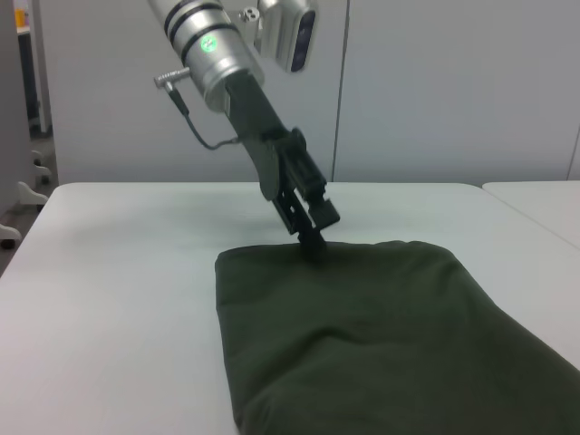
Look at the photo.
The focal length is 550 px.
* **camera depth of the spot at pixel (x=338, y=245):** 57 cm
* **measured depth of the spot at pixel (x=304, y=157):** 49 cm
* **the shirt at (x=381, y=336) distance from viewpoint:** 41 cm
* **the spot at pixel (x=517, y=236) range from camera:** 64 cm
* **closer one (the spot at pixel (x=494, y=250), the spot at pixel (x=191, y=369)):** The spot at pixel (x=191, y=369)
